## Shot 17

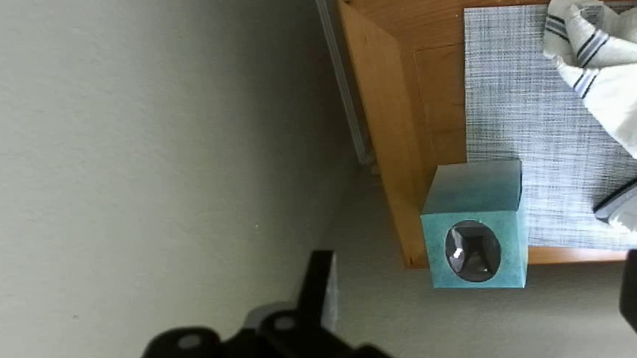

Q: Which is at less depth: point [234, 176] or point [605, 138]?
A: Point [605, 138]
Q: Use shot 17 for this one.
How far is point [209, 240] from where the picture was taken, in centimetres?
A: 79.9 cm
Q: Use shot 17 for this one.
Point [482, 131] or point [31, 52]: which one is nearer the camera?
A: Point [31, 52]
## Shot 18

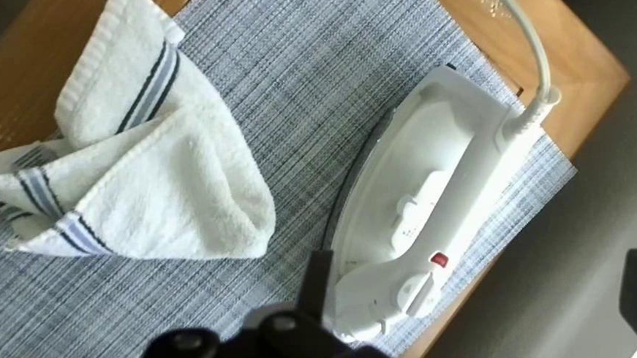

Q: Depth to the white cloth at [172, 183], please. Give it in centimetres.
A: 38.6 cm
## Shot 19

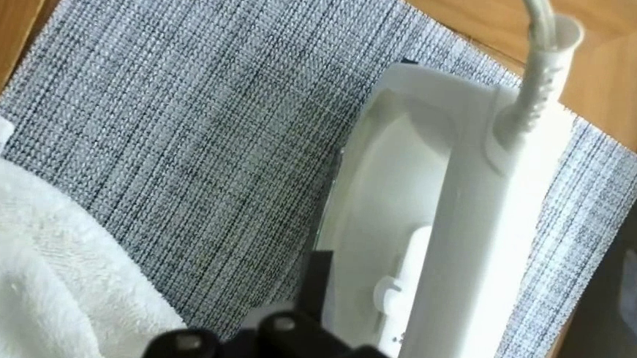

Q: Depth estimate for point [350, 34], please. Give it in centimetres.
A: 29.5 cm
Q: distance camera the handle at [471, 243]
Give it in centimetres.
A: 16.8 cm
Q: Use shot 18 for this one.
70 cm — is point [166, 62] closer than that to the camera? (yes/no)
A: Yes
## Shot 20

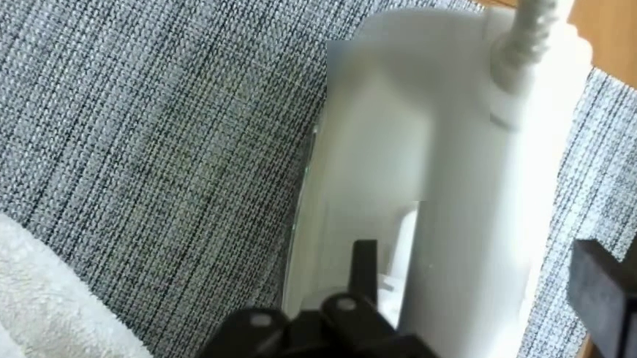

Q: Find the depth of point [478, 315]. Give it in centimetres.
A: 12.5 cm
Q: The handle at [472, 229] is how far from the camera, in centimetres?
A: 12.6 cm
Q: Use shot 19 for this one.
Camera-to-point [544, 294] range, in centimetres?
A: 29.9 cm
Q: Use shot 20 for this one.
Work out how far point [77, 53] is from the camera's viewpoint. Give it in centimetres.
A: 25.4 cm
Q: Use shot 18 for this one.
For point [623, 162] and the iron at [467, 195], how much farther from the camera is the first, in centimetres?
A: 16.4 cm
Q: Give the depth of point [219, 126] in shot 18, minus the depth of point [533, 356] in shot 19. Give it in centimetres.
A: 9.6 cm
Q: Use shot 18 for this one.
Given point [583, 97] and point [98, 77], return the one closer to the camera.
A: Point [98, 77]
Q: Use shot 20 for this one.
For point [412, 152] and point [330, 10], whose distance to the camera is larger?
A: Point [330, 10]
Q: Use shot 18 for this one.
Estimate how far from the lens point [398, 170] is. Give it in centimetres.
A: 40.6 cm
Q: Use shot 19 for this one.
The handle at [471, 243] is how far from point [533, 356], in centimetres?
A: 17.4 cm
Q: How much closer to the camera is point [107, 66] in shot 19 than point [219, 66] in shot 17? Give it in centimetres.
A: 58.2 cm
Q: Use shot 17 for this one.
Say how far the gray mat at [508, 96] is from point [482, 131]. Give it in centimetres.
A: 5.8 cm
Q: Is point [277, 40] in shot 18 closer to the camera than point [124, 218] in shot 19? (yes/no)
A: No
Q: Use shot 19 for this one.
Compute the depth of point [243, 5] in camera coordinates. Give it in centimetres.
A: 29.4 cm
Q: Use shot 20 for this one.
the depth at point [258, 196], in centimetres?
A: 25.5 cm
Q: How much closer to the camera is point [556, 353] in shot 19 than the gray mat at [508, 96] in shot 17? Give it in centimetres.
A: 33.9 cm
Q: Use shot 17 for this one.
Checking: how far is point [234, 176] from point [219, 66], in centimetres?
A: 17.5 cm
